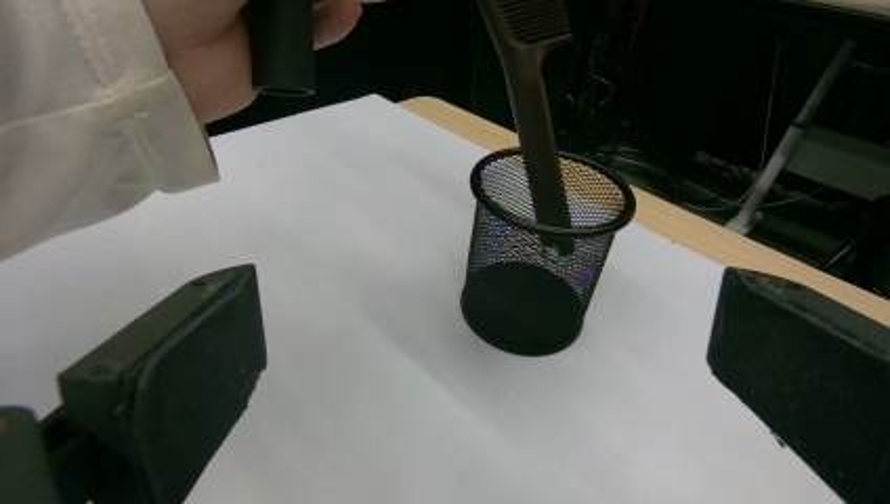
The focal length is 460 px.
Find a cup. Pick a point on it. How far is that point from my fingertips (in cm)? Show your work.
Where the fingertips would meet: pixel (480, 278), depth ~ 11.2 cm
Cup: pixel (536, 263), depth ~ 23.5 cm
Ahead = object depth - fingertip depth = 23.5 - 11.2 = 12.3 cm
Right of the fingertips ~ 3.9 cm
Down from the fingertips ~ 0.0 cm
Total distance = sqrt(ahead**2 + right**2 + down**2) = sqrt(12.3**2 + 3.9**2 + 0.0**2) = 12.9 cm
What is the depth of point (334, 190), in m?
0.409
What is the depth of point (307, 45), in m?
0.171
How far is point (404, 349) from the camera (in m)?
0.277
